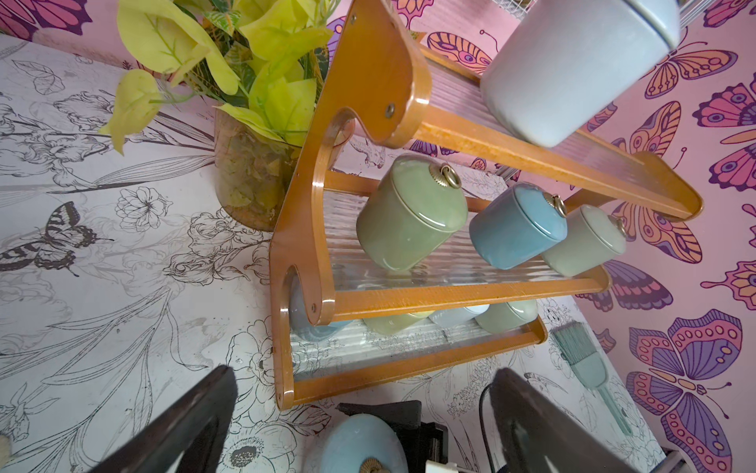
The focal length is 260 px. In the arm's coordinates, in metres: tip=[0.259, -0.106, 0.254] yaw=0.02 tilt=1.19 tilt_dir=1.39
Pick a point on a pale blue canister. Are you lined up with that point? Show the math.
Pale blue canister: at (518, 227)
Going straight down, the gripper lands at: (258, 432)
Offset right in the image ≈ 0.195 m
Offset up in the image ≈ 0.158 m
Image right, in the arm's axes = (cos(yaw), sin(yaw)) = (cos(0.02), sin(0.02)) = (1.000, 0.020)
Image up, in the arm's axes = (-sin(yaw), cos(yaw)) = (-0.020, 1.000)
Move = offset right × image right + offset up × image up = 0.195 × (1.000, 0.020) + 0.158 × (-0.020, 1.000) = (0.192, 0.162) m
New position = tip + move = (0.259, -0.106) + (0.192, 0.162) = (0.451, 0.056) m
Length of the move = √(0.192² + 0.162²) = 0.251 m
Lined up (within 0.02 m)? 0.251 ≥ 0.02, so no
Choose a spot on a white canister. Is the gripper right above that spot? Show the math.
White canister: at (594, 243)
Going straight down, the gripper lands at: (258, 432)
Offset right in the image ≈ 0.338 m
Offset up in the image ≈ 0.179 m
Image right, in the arm's axes = (cos(yaw), sin(yaw)) = (cos(0.02), sin(0.02)) = (1.000, 0.020)
Image up, in the arm's axes = (-sin(yaw), cos(yaw)) = (-0.020, 1.000)
Move = offset right × image right + offset up × image up = 0.338 × (1.000, 0.020) + 0.179 × (-0.020, 1.000) = (0.334, 0.186) m
New position = tip + move = (0.259, -0.106) + (0.334, 0.186) = (0.593, 0.080) m
Length of the move = √(0.334² + 0.186²) = 0.382 m
Lined up (within 0.02 m)? 0.382 ≥ 0.02, so no
